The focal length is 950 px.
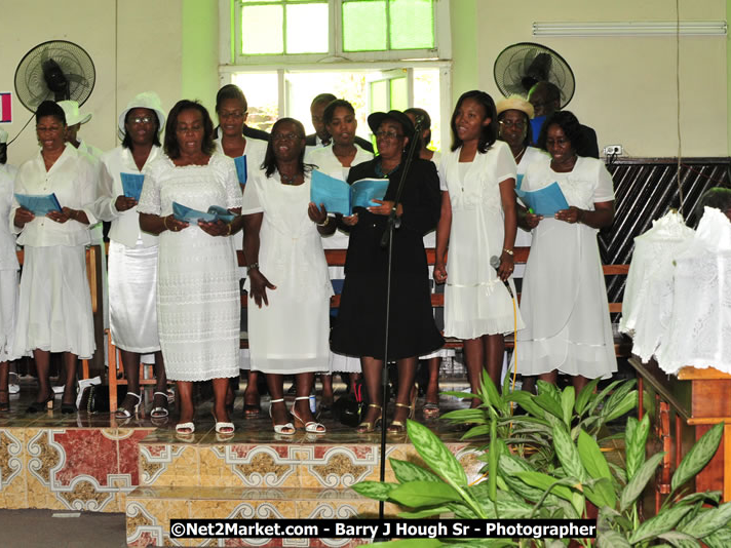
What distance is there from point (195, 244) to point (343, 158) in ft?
3.32

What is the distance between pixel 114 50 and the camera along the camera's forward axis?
28.6 feet

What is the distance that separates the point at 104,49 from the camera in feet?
28.6

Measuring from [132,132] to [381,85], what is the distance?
381 centimetres

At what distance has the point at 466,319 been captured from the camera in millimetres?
4785

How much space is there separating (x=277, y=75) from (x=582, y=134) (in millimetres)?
4326

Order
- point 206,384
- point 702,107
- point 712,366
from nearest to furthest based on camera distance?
point 712,366
point 206,384
point 702,107

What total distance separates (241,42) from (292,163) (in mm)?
4214

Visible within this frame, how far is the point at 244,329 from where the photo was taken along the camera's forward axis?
19.7 feet

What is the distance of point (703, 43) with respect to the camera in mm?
8379

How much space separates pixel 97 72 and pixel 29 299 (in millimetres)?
3821

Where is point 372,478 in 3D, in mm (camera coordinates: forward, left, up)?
(4621, -32, -996)

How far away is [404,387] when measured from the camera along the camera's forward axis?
15.8ft

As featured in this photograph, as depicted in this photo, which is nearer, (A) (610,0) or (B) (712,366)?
(B) (712,366)

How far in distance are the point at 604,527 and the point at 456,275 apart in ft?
9.25

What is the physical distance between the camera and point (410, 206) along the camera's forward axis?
187 inches

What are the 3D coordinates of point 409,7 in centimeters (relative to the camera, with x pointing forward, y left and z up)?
(860, -39, 241)

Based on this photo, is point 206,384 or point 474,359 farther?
point 206,384

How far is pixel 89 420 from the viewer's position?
531 cm

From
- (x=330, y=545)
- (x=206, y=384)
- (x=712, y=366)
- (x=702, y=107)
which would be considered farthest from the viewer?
(x=702, y=107)

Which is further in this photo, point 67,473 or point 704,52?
point 704,52

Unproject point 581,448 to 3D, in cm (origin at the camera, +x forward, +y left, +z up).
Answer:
(229, -52, -42)

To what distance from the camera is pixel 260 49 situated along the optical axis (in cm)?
874
